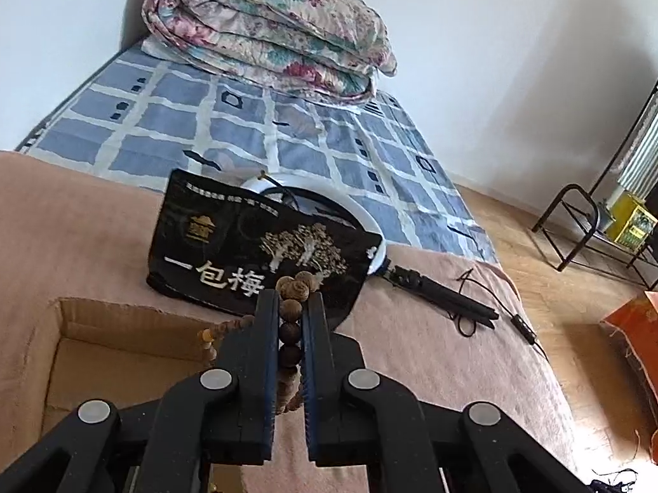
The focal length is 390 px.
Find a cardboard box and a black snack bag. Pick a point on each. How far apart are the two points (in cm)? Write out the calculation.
Cardboard box: at (124, 353), depth ~ 34.3 cm
Black snack bag: at (223, 242), depth ~ 40.0 cm
Gap across the image ~ 14.4 cm
Depth gap = 40.0 - 34.3 = 5.7 cm
Distance = sqrt(gap across the image**2 + depth gap**2) = sqrt(14.4**2 + 5.7**2) = 15.5 cm
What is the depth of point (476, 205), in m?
1.829
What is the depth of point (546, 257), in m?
1.686
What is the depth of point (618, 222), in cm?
162.1
